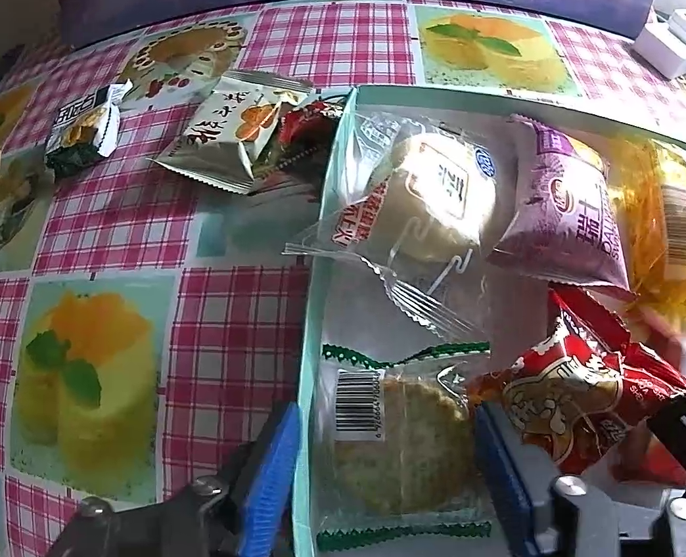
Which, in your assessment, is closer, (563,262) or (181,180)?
(563,262)

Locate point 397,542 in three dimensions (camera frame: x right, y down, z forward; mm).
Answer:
(19, 102, 130)

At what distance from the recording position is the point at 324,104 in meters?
0.22

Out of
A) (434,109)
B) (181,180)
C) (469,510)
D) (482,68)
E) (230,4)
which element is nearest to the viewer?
(469,510)

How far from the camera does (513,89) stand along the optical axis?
23.3cm

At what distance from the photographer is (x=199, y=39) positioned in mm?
284

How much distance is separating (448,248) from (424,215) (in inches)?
0.59

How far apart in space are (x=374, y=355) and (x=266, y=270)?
0.219 feet

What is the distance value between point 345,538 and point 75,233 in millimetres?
229

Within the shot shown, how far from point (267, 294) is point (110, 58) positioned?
0.31 meters

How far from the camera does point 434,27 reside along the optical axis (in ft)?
0.87

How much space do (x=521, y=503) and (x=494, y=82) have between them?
255mm

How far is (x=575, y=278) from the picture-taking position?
0.14 m

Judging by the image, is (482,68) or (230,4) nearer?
(482,68)

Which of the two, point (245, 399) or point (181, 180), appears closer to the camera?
point (245, 399)

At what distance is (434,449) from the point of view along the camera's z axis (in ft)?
0.42

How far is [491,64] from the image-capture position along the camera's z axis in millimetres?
245

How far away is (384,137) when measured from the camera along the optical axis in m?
0.18

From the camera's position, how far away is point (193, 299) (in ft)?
0.62

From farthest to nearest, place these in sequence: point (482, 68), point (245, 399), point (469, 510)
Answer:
point (482, 68), point (245, 399), point (469, 510)

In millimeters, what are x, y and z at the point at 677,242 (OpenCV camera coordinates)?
(152, -20, 138)

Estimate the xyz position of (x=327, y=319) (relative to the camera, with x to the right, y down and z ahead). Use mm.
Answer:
(-7, 17, 168)

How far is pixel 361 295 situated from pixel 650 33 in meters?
0.36
